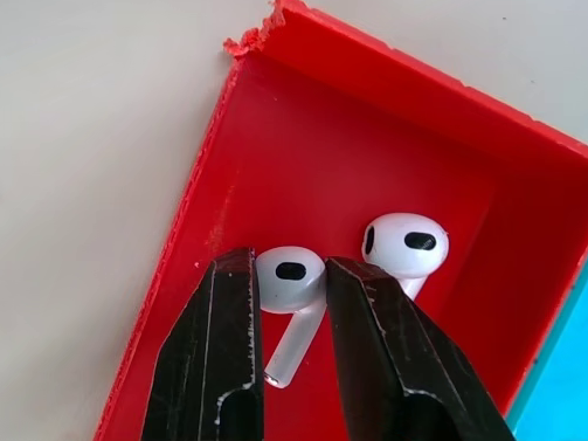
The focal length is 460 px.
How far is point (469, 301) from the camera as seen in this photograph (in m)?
0.11

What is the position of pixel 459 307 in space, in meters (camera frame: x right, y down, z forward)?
(0.040, 0.021, 0.115)

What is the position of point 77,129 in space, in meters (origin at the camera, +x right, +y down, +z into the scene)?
(-0.049, -0.021, 0.101)

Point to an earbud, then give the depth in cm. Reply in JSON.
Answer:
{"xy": [290, 286], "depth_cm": 9.5}

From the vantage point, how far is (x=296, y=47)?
86mm

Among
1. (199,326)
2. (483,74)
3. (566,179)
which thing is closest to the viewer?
(199,326)

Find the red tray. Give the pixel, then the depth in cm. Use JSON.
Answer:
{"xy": [358, 137], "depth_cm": 10.8}

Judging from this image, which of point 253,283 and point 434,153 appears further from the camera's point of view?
point 434,153

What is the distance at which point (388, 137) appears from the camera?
109 millimetres

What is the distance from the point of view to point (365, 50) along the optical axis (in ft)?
0.25

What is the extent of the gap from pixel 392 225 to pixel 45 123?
81 millimetres

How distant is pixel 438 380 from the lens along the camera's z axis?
0.07m

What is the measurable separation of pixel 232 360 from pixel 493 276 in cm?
7.1

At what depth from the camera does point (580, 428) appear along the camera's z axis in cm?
13.8

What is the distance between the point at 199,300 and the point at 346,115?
56 millimetres

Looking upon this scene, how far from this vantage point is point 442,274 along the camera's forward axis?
11.8 centimetres

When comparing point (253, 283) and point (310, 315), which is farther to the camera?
point (310, 315)

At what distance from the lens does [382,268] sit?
4.13 inches
